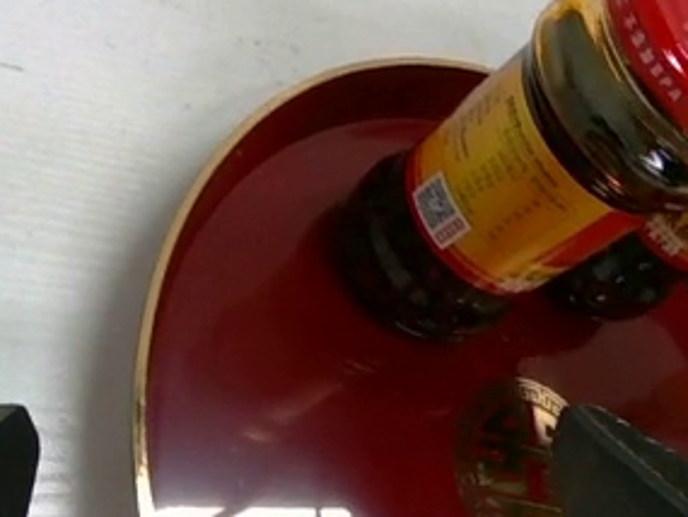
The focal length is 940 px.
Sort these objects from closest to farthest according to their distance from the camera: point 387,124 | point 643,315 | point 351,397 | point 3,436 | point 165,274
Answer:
point 3,436 < point 165,274 < point 351,397 < point 387,124 < point 643,315

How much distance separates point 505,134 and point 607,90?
33 millimetres

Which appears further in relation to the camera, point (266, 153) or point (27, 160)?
point (266, 153)

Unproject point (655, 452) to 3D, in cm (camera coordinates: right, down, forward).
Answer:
(3.9, 2.5, 11.8)

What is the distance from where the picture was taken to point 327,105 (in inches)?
12.69

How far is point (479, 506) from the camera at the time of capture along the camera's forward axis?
0.982 ft

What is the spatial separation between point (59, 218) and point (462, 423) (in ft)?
0.472

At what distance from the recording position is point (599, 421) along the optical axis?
0.133 meters

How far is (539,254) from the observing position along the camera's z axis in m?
0.263

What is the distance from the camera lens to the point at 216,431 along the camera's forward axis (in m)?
0.262

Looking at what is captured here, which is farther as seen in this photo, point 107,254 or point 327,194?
point 327,194

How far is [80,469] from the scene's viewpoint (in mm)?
240

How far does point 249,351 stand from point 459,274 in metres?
0.066

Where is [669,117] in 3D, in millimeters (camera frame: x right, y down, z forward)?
(73, -31, 214)

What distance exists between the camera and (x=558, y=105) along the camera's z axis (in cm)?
23.4

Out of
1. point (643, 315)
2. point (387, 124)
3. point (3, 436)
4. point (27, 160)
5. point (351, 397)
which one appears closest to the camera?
point (3, 436)

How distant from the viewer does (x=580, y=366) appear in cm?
35.5

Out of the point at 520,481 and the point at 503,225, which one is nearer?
the point at 503,225

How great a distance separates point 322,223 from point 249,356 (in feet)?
0.193

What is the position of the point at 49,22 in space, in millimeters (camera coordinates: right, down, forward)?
(-92, -73, 296)

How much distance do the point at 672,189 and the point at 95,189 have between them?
16.1 centimetres

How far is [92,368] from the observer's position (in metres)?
0.254

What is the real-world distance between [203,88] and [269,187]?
0.041m
